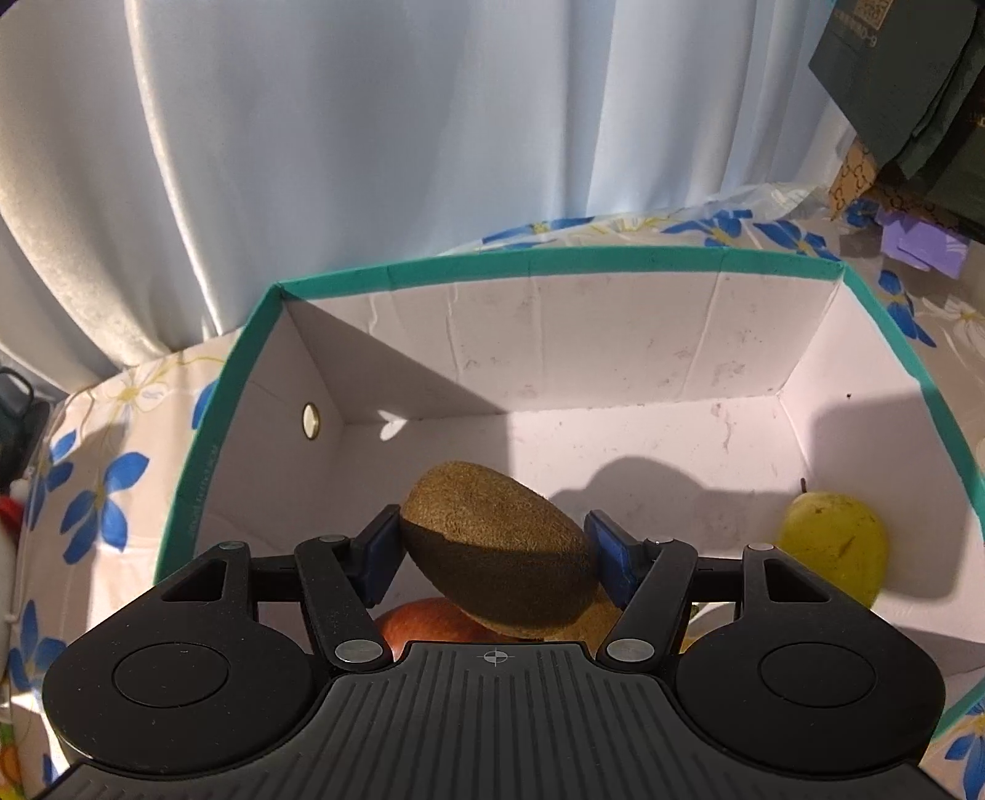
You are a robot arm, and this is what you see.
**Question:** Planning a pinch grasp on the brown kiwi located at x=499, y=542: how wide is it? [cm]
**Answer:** 3.9 cm

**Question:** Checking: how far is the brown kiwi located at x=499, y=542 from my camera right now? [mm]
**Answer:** 118 mm

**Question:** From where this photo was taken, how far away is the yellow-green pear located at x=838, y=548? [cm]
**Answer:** 14.3 cm

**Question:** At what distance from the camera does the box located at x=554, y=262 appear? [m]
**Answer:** 0.186 m

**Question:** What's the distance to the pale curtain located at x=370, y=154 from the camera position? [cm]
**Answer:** 29.2 cm

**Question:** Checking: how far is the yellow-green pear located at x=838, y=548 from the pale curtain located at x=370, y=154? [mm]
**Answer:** 366 mm

